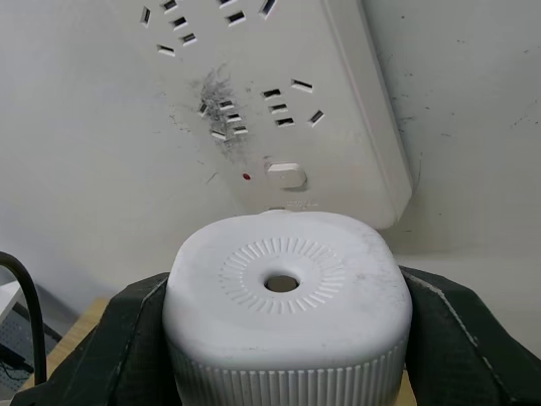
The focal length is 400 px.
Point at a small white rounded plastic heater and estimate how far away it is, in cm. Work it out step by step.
Location: (286, 312)
Edges: (168, 341), (406, 341)
Apparent size = 406 − 168 = 238 px
Real size ≈ 4.8 cm
Distance = focal length × real size ÷ apparent size = 400 × 4.8 ÷ 238 = 8.1 cm
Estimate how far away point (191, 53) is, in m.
0.157
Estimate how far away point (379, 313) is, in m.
0.079
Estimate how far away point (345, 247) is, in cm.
9.9
